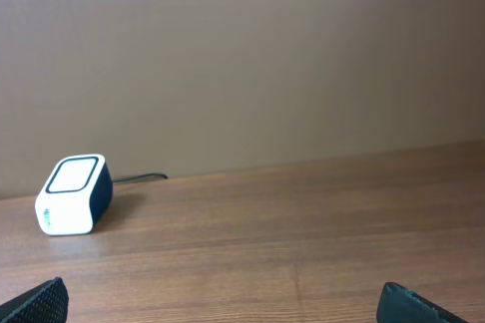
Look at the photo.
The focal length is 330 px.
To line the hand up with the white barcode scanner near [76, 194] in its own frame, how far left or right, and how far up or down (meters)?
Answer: left by 0.220 m; down by 0.151 m
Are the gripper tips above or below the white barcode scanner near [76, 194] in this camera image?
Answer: below
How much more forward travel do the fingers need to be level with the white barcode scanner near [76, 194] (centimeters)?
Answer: 35.4 cm
